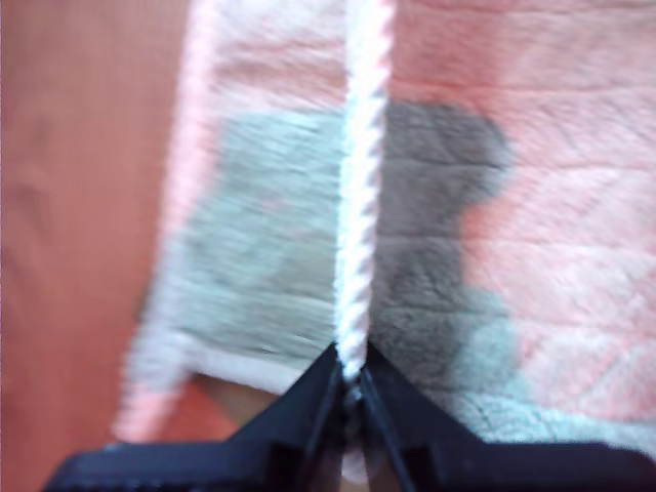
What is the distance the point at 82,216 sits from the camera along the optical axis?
0.623 ft

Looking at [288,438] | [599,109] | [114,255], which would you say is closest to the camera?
[288,438]

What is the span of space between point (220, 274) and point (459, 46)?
0.362 ft

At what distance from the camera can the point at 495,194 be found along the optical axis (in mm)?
141

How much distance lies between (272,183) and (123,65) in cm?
8.0

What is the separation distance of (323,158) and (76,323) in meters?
0.125

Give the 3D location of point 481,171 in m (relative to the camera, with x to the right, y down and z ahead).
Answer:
(0.044, -0.024, 0.141)

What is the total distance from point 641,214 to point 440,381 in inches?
2.95

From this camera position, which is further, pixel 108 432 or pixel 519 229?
pixel 108 432

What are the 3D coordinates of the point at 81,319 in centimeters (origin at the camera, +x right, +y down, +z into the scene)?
(-10.4, 2.8, 19.2)

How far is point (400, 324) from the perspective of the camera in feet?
0.486

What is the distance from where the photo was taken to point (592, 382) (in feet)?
0.442

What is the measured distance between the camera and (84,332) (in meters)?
0.192

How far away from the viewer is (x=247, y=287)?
0.168m

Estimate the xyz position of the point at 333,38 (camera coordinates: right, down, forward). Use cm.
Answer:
(0.0, -7.0, 15.2)

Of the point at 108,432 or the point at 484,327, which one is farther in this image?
the point at 108,432

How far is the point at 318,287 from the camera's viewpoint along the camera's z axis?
16.0cm

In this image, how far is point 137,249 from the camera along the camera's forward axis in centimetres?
18.2

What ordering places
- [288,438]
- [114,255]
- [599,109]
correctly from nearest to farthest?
[288,438] → [599,109] → [114,255]

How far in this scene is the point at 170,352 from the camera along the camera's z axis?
17.9 centimetres

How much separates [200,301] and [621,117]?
14.9cm

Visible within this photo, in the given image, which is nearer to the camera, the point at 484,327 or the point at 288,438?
the point at 288,438

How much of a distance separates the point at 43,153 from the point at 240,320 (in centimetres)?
11.3
